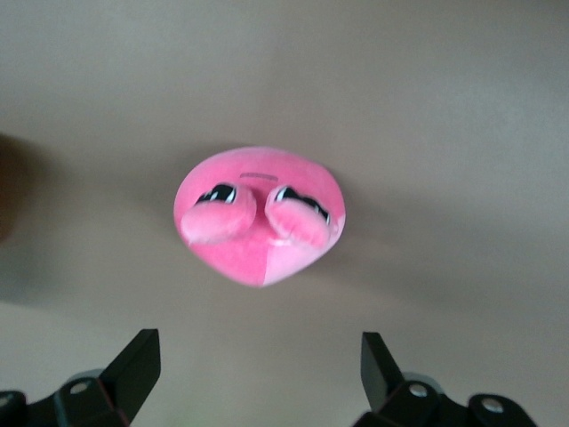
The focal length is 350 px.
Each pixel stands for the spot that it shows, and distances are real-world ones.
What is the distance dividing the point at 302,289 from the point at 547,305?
13.61 inches

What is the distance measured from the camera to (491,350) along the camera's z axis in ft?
1.665

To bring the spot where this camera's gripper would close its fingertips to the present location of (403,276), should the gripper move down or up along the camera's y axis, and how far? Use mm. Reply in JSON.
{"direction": "down", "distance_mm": 25}

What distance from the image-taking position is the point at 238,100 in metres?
0.408

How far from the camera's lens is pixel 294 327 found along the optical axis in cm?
50.6

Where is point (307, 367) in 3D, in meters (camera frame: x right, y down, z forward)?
(0.031, 0.236, 0.528)

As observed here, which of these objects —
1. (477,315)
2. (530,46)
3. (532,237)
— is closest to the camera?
(530,46)

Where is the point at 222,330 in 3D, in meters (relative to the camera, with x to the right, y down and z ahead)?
(-0.096, 0.173, 0.512)

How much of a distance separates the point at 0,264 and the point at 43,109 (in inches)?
9.45

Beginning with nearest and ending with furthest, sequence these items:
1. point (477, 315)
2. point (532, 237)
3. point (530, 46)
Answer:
1. point (530, 46)
2. point (532, 237)
3. point (477, 315)

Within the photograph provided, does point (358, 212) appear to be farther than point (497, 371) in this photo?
No

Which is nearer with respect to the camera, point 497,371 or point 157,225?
point 157,225

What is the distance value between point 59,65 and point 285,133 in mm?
280

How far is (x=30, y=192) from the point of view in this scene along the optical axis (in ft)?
1.490

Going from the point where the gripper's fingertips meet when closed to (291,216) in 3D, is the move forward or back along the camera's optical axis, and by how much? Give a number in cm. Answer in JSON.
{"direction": "forward", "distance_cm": 9.1}

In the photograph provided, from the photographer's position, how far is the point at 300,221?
0.254 meters

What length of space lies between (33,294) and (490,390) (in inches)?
27.91

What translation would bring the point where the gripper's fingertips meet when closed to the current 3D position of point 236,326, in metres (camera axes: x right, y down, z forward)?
(-0.064, 0.106, 0.345)

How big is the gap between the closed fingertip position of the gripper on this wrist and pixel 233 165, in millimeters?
198

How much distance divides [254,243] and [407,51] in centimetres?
27.9

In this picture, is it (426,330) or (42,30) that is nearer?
(42,30)

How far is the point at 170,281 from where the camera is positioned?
1.605 feet

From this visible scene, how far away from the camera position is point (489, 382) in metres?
0.525

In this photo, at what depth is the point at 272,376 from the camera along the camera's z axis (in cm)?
53.6

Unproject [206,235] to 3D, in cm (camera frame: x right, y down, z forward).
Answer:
(-6.0, 1.5, 25.6)

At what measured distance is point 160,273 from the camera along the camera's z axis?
486 millimetres

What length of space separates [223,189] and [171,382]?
42.4cm
